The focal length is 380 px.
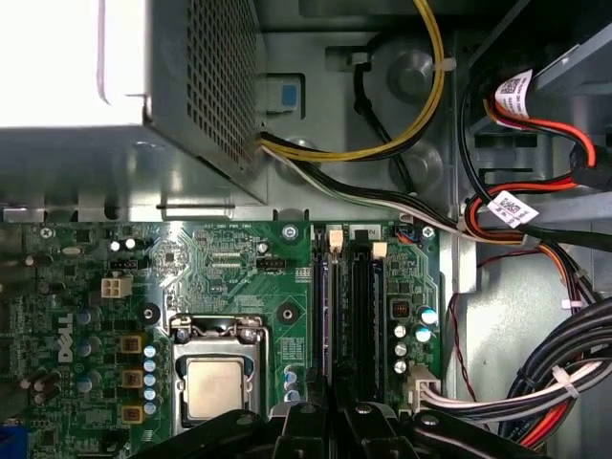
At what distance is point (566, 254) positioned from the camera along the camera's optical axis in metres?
0.169

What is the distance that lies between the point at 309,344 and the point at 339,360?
20 millimetres

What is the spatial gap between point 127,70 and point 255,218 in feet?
0.488

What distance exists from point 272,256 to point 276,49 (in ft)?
0.386

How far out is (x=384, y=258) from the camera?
200 mm

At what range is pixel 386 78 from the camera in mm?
211

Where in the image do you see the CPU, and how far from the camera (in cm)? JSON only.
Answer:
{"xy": [215, 387], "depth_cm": 19.5}

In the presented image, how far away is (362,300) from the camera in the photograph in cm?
19.2

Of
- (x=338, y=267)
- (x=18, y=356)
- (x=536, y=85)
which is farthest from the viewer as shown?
(x=18, y=356)

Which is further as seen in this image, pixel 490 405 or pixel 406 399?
pixel 406 399

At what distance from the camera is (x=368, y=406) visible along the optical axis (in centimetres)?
11.0

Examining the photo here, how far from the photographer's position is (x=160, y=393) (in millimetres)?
198

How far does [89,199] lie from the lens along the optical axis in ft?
0.567

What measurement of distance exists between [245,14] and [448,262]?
156 millimetres

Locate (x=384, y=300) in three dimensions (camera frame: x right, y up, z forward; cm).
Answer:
(4.0, -3.3, 18.9)

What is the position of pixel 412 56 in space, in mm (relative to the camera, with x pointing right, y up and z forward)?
(60, 100, 211)

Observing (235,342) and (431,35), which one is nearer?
(431,35)

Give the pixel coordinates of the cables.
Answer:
[535, 383]

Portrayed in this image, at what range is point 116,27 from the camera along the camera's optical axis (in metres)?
0.061
